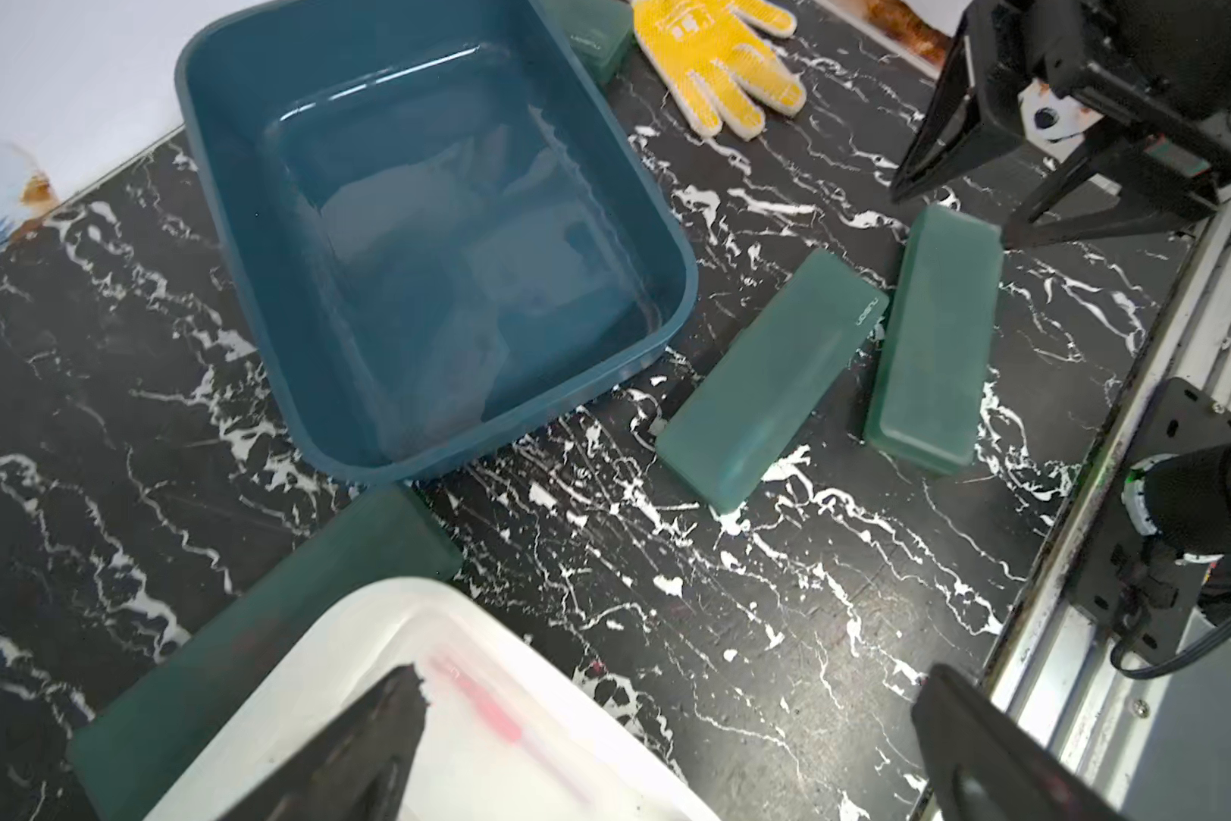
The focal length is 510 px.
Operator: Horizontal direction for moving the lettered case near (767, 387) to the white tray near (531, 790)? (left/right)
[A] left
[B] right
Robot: [A] left
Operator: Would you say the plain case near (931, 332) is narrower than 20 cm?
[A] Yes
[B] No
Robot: [A] Yes
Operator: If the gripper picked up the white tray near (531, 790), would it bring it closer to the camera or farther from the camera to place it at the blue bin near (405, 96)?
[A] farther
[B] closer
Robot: [A] farther
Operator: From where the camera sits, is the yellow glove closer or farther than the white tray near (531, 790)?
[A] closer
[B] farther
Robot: [B] farther
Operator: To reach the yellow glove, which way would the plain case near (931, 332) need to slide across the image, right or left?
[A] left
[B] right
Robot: [A] left
